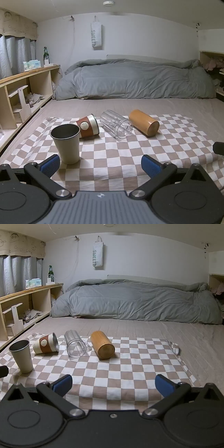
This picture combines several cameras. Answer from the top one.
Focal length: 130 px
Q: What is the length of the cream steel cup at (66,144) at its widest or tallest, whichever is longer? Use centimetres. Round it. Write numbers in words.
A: twelve centimetres
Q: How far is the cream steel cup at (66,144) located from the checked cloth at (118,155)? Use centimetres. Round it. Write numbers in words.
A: seventeen centimetres
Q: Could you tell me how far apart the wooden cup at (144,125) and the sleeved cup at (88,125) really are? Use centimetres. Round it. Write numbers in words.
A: twenty-one centimetres
